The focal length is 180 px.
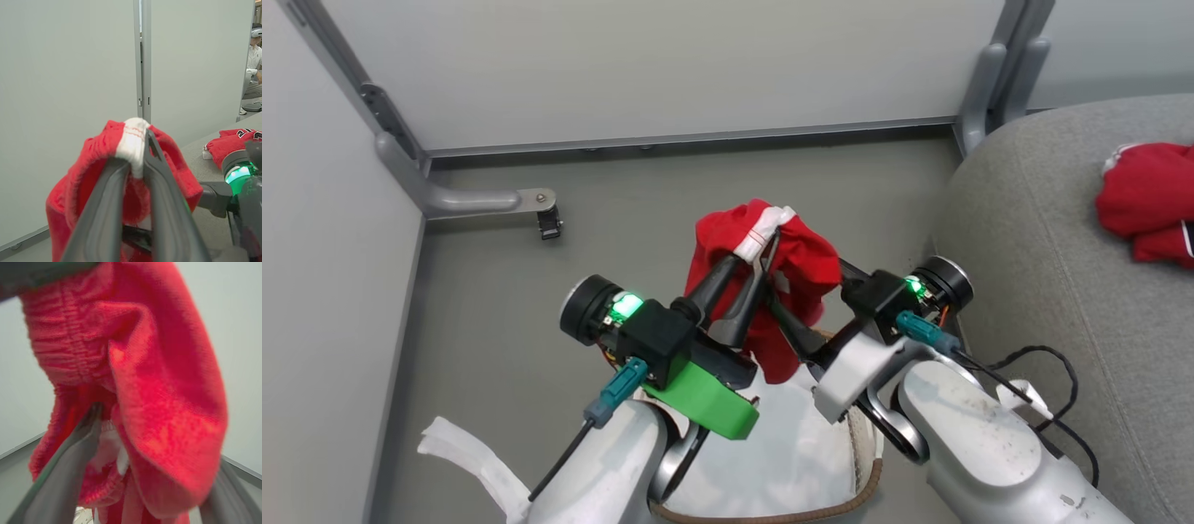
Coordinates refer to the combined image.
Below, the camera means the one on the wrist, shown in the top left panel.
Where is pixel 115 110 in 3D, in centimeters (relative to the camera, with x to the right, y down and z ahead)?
(-5.9, -8.6, 71.7)

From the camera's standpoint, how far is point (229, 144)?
18.35 inches

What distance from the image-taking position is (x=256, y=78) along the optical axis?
219.7 cm

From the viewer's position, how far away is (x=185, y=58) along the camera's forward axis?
0.871 meters

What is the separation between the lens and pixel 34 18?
467mm

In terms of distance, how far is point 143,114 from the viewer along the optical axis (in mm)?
800

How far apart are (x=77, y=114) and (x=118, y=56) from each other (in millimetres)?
271

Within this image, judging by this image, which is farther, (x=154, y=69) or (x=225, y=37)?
(x=225, y=37)

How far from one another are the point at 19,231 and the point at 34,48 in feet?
2.001

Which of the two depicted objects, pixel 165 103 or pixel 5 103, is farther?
pixel 165 103

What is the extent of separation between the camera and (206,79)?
3.359 feet

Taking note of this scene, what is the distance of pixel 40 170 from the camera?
602 mm

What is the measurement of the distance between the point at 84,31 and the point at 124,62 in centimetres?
18.3

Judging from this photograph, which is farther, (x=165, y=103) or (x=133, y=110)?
(x=165, y=103)

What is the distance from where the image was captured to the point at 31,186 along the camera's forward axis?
596 mm

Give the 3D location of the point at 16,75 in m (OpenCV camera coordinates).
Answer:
(-0.320, -0.157, 0.485)

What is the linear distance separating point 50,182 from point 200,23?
998 millimetres
